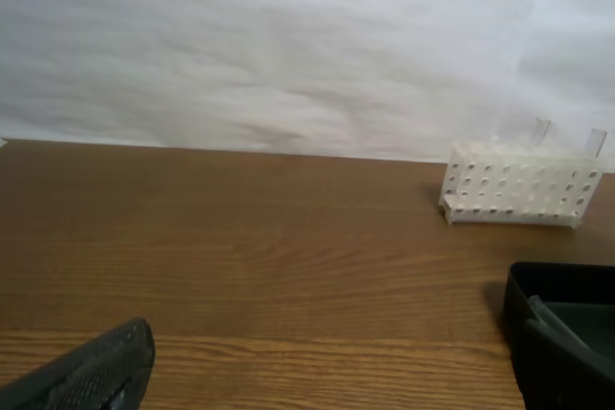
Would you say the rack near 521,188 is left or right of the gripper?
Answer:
right
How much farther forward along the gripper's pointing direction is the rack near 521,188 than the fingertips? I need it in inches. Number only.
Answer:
14.0
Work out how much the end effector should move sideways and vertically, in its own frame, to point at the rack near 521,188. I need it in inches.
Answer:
8.9 to the right, then 4.3 down
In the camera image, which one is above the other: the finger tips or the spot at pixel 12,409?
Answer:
the finger tips
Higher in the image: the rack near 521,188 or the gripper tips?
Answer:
the rack near 521,188
